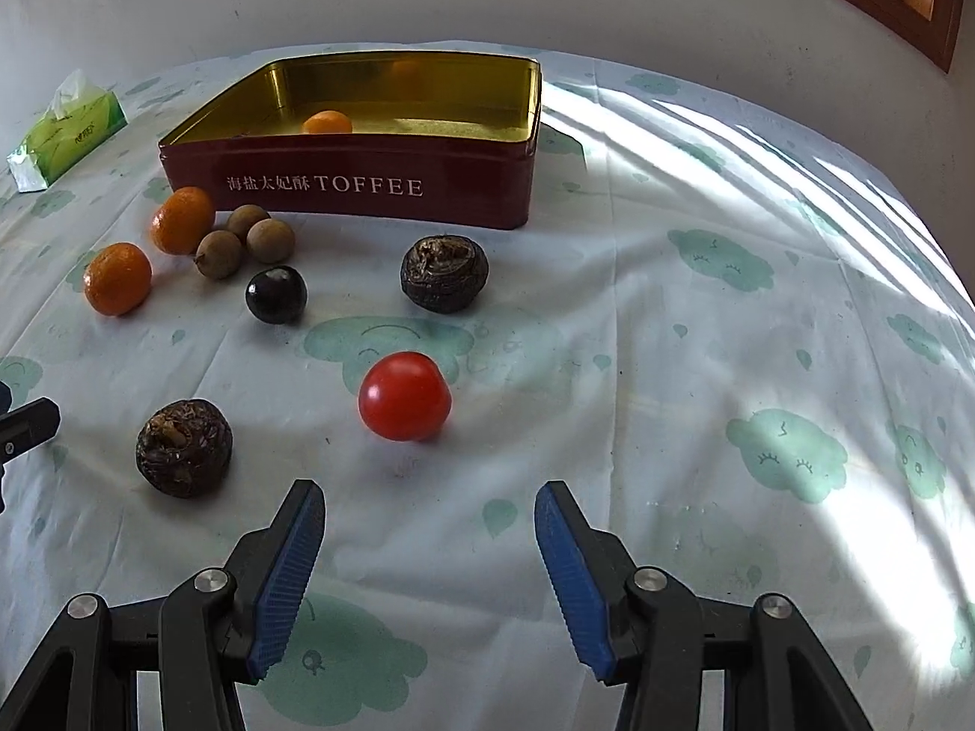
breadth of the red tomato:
31 mm
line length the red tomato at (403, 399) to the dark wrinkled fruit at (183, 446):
78 mm
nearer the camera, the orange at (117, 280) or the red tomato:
the red tomato
